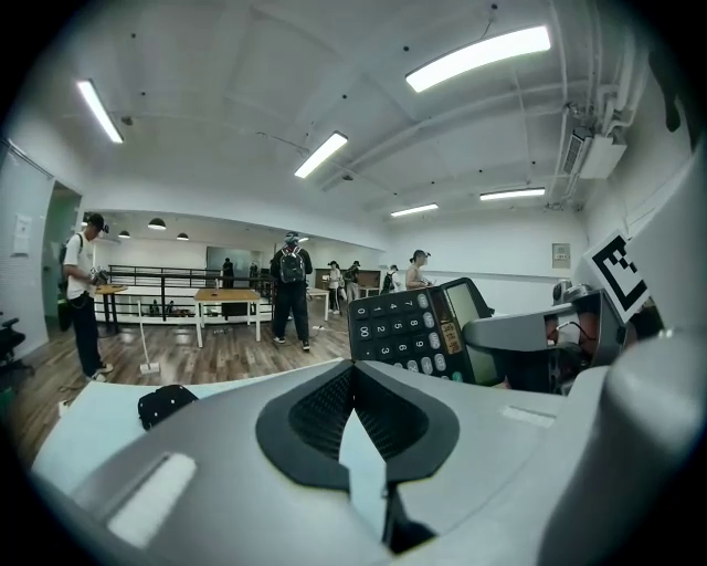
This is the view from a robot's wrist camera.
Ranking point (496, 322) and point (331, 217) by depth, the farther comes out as point (331, 217).
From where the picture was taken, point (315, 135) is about 2.2 metres away.
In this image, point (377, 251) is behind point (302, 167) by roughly 3.6 metres.
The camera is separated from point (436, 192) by 3.3 metres.
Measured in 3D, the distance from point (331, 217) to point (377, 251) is 2.2 metres.
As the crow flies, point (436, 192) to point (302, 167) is 2.9 metres.
